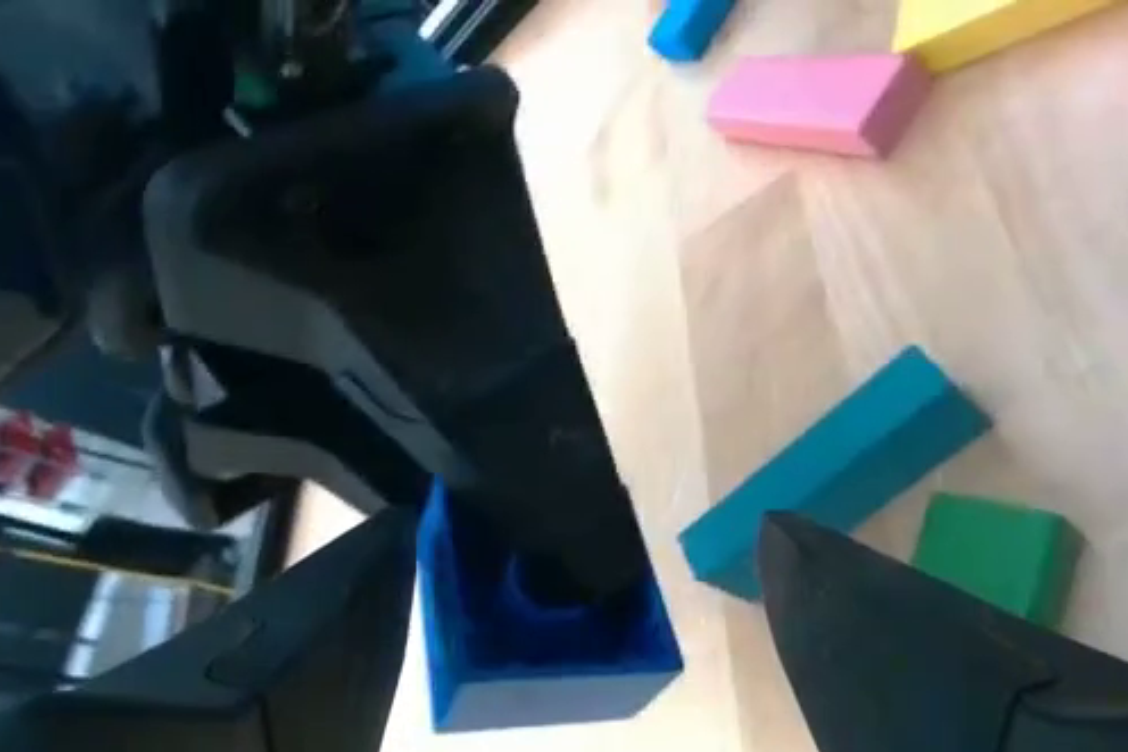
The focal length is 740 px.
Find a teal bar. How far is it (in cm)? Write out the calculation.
Position in the image: (833, 464)
Opposite edges: (710, 584), (953, 382)
Apparent span = √((953 − 710)² + (584 − 382)²) = 316 px
True span ≈ 7.1 cm
Distance = focal length × true span / apparent span = 740 × 7.1 / 316 = 16.6 cm
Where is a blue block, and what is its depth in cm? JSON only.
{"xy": [537, 632], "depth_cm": 10.4}
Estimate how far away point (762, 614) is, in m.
0.187
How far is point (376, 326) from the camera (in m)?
0.101
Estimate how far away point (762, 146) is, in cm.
25.5
